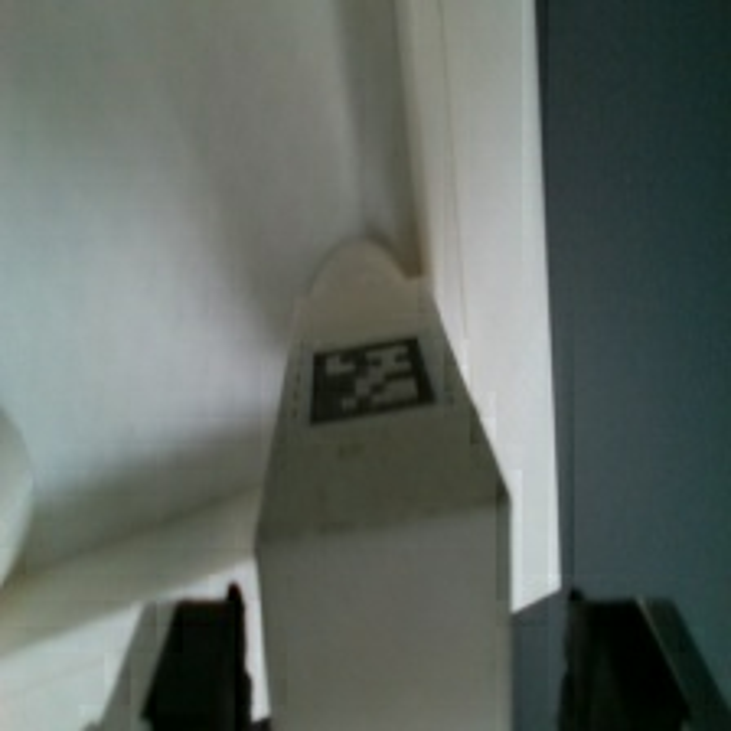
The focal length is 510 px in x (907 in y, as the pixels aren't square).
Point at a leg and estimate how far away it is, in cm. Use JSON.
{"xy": [380, 491], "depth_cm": 7.0}
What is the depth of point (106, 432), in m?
0.149
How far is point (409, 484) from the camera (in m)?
0.071
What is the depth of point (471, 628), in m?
0.069
